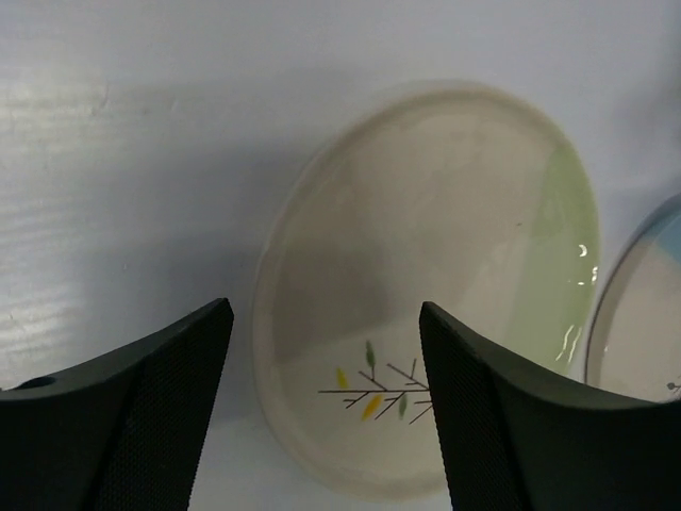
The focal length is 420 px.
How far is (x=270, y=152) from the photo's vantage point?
0.155 metres

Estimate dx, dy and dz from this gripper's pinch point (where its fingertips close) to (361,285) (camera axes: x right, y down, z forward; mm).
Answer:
(16, -6, 34)

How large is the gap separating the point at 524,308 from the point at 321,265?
12.6 centimetres

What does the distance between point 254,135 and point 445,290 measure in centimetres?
11.5

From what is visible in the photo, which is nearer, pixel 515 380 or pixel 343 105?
pixel 515 380

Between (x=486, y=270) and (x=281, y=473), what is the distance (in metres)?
0.139

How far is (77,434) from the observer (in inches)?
2.30

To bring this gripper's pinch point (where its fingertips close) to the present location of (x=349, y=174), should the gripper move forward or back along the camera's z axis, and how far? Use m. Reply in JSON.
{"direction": "forward", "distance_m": 0.021}

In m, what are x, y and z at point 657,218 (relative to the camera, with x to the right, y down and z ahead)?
(0.205, -0.025, 0.266)

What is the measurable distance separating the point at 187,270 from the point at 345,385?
88 millimetres

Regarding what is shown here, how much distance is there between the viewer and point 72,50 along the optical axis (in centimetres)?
12.4

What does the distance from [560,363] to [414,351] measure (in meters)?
0.113

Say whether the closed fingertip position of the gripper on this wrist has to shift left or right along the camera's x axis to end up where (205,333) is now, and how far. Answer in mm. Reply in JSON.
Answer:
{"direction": "left", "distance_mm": 30}

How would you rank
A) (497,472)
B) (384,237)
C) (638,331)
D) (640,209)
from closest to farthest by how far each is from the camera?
(497,472) < (384,237) < (640,209) < (638,331)

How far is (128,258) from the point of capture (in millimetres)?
142

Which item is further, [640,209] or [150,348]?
[640,209]

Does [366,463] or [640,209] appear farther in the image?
[640,209]

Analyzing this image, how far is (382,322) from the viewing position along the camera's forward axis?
0.192 meters

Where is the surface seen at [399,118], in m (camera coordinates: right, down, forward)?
(0.025, -0.058, 0.174)

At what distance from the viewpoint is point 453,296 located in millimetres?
207

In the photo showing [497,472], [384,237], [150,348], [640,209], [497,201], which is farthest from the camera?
[640,209]

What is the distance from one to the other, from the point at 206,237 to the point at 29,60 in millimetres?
73

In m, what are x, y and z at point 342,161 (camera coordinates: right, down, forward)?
(0.001, -0.039, 0.167)

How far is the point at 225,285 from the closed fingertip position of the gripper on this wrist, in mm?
39

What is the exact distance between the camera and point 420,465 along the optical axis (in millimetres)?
221

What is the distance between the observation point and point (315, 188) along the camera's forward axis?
165 millimetres

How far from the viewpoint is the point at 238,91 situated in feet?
0.478
